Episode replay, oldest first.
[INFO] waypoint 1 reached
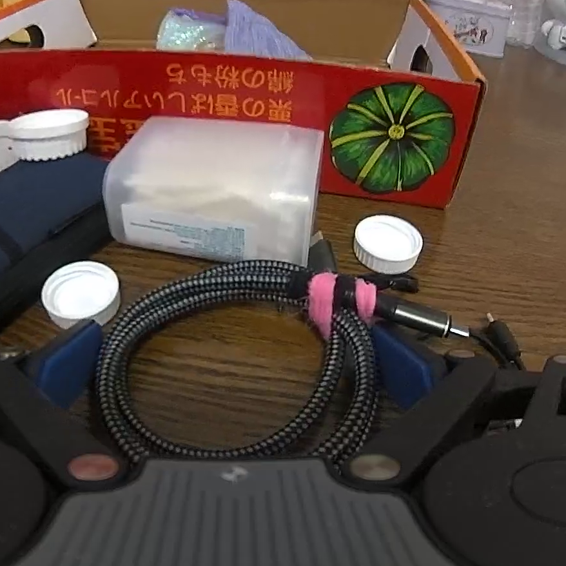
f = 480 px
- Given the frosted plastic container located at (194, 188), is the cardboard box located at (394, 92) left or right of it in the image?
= right
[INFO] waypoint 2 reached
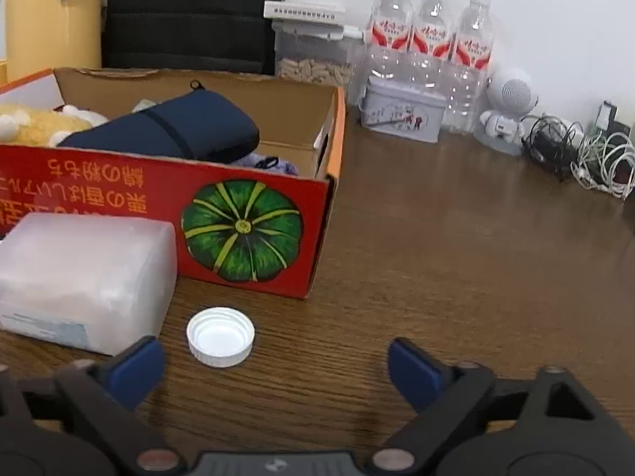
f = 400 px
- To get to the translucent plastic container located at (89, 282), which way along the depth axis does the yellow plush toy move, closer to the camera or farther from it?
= closer
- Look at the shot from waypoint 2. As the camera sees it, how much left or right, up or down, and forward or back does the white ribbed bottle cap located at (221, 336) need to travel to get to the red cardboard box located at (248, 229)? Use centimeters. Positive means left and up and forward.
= [-1.1, 4.7, 1.7]
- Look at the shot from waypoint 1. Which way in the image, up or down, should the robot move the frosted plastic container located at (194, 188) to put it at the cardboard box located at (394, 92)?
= up
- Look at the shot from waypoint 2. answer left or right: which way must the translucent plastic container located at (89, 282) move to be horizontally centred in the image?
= right
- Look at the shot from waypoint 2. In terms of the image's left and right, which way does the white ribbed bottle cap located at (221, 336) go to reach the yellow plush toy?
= left
